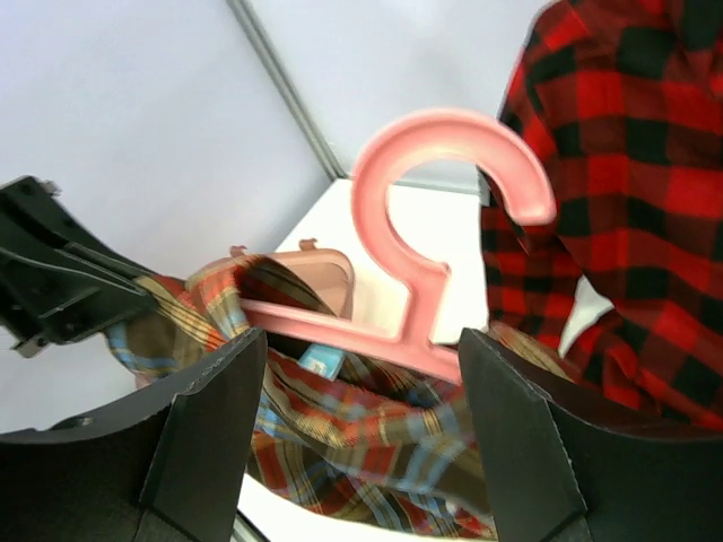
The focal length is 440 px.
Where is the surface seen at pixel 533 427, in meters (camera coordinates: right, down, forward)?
(0.033, 0.029, 0.085)

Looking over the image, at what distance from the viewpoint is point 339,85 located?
0.92m

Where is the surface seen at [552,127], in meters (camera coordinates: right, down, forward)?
(0.165, -0.131, 0.387)

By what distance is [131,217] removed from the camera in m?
0.83

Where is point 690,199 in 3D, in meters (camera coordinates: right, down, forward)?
(0.269, -0.063, 0.362)

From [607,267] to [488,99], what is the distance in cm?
41.2

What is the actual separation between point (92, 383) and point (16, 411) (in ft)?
0.40

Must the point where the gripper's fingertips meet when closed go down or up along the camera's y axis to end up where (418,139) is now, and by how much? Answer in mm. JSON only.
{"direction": "up", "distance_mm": 71}

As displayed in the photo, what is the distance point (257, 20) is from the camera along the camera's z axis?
0.90 m

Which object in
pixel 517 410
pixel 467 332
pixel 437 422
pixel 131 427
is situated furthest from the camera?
pixel 437 422

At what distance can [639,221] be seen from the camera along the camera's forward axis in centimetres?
40.9

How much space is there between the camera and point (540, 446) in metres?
0.08

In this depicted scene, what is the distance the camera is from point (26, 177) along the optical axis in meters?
0.28

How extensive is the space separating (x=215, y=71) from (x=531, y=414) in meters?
0.97

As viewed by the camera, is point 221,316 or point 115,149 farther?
point 115,149

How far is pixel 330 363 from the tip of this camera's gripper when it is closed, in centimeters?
8.3

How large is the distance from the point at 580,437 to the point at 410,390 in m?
0.17

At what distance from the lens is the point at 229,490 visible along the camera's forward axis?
11.2cm

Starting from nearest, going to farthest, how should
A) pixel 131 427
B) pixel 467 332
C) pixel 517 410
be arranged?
pixel 131 427, pixel 517 410, pixel 467 332

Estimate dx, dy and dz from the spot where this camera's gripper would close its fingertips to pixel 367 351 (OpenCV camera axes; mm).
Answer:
(3, 18, 68)

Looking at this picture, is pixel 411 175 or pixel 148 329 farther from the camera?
pixel 411 175

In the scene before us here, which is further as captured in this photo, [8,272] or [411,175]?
[411,175]

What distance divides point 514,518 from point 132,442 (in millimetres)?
80

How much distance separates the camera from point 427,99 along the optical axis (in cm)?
81.6

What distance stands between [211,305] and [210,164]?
2.585 ft

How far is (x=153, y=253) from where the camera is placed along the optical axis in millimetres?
881

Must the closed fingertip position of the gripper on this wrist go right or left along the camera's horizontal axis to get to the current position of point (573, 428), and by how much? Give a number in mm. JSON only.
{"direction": "right", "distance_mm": 35}
